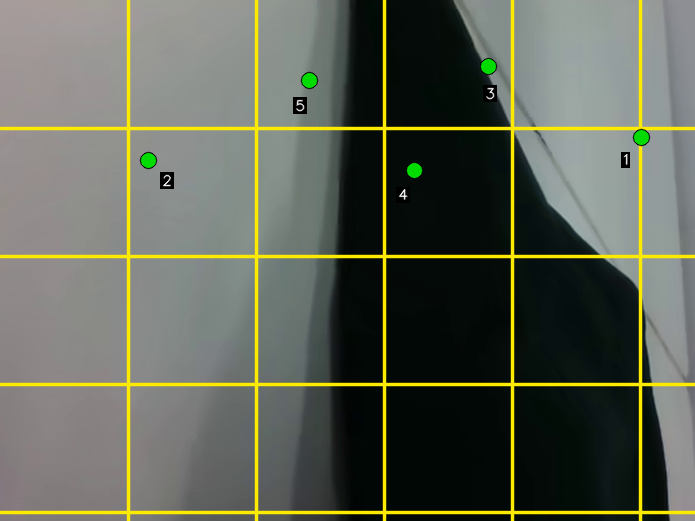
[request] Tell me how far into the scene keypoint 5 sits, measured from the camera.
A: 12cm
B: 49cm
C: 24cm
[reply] C
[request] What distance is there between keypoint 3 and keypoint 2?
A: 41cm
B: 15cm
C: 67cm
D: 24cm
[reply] D
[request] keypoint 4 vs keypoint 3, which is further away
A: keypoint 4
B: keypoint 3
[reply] B
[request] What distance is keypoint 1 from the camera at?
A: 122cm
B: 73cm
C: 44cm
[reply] B
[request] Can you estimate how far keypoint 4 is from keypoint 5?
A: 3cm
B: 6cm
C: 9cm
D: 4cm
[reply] D
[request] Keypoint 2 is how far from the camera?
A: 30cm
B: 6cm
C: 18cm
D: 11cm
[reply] C
